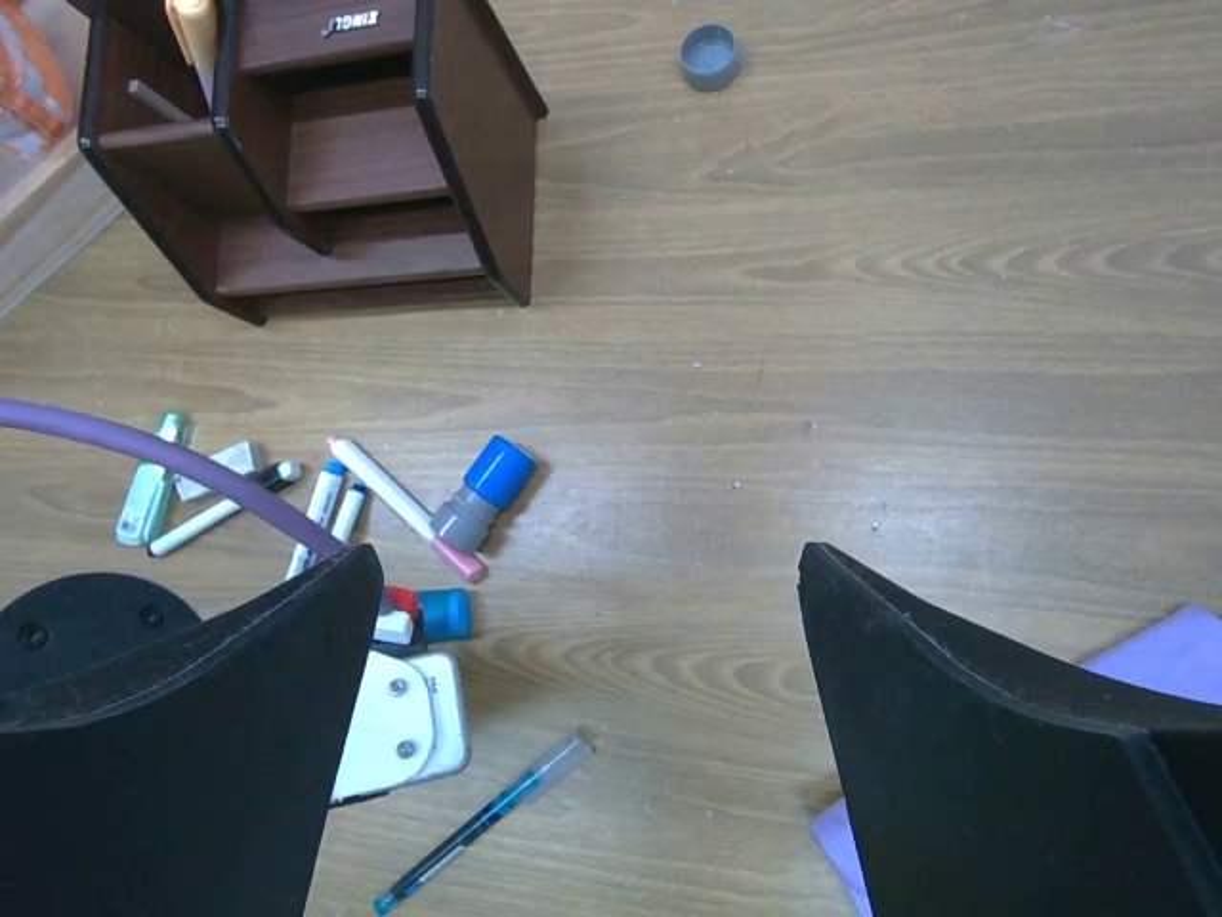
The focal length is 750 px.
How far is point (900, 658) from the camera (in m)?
0.095
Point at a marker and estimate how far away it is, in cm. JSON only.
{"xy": [346, 449], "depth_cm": 43.5}
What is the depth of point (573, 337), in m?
0.425
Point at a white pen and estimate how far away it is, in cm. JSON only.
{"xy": [329, 486], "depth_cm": 43.3}
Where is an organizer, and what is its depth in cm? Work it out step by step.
Location: (354, 170)
Edges: (90, 161), (533, 161)
Size in pixels = 533 − 90 = 443 px
Real size ≈ 22.2 cm
Depth = focal length × real size / size in pixels = 750 × 22.2 / 443 = 37.6 cm
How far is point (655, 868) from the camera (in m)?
0.364
